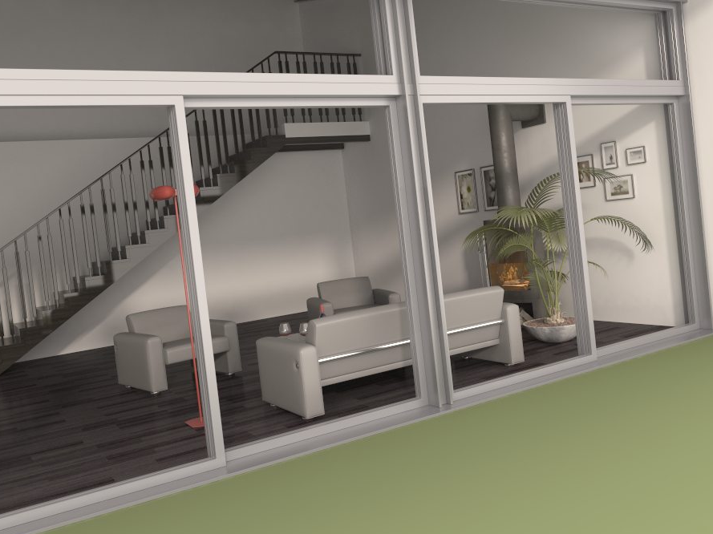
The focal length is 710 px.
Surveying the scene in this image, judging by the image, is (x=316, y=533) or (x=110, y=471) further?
(x=110, y=471)

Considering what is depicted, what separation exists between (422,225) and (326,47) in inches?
325

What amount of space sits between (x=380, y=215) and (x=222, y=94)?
735cm

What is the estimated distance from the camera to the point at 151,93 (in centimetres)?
405

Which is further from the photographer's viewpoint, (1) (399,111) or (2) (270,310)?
(2) (270,310)

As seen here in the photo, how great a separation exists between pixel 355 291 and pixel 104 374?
2996 mm

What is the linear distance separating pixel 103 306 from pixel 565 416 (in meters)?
7.71

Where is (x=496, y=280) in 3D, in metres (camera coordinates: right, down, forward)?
(1.69, 0.16, 8.52)

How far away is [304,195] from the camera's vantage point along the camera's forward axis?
39.3 feet

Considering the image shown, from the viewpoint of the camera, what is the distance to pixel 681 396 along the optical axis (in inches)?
183

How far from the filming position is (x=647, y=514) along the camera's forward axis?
3.02 m

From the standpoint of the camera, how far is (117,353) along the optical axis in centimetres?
712

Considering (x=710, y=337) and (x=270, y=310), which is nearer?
(x=710, y=337)

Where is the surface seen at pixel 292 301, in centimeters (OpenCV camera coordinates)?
(-106, 58, 1188)

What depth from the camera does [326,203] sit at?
12.2 meters

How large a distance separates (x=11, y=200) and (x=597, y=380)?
8096 mm

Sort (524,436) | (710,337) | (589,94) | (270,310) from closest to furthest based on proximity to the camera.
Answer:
(524,436), (589,94), (710,337), (270,310)

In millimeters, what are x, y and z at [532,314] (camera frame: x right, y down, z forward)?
(2059, 559, 8300)

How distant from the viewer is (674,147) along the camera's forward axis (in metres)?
6.59

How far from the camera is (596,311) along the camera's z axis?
7.87 m

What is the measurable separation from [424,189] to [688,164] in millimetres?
3084

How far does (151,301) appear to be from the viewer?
10.7 m

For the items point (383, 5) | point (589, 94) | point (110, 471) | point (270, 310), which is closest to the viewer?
point (110, 471)
